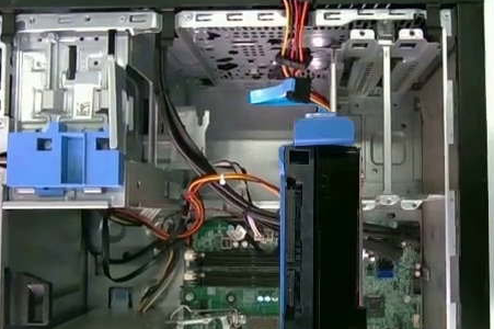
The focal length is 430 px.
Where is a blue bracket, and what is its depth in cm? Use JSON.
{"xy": [56, 160], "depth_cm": 30.0}
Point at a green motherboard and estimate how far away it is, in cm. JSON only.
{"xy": [241, 284], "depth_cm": 44.3}
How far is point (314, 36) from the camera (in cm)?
32.9
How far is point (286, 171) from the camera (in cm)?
13.0
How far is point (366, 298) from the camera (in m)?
0.444
